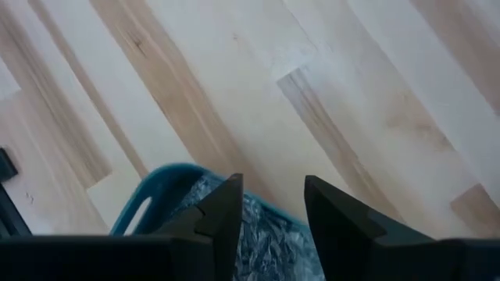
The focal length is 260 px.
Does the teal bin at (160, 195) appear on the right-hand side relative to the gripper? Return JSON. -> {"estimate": false}
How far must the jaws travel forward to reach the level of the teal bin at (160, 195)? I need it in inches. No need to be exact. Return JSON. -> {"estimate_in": 2}
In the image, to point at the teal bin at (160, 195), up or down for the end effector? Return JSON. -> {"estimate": "down"}
